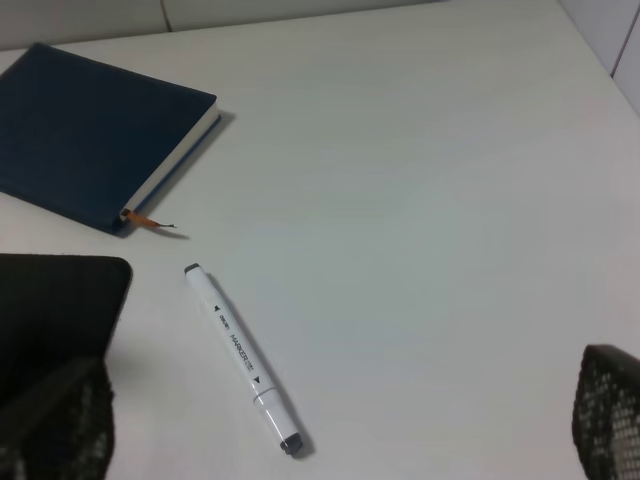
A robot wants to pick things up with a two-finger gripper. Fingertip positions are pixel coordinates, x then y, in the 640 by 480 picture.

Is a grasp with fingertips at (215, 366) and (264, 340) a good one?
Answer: Yes

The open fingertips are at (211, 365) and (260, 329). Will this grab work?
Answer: Yes

